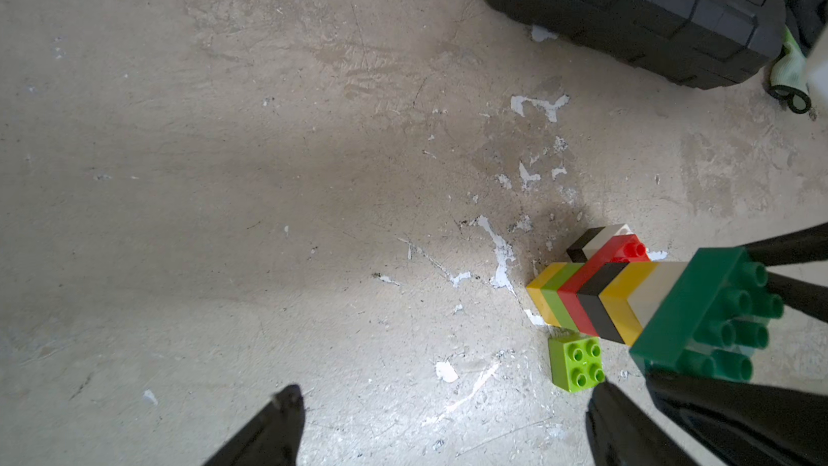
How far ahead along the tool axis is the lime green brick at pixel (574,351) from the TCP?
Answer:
approximately 0.113 metres
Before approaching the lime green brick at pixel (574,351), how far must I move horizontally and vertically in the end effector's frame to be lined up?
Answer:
0.086 metres to the right, 0.105 metres down
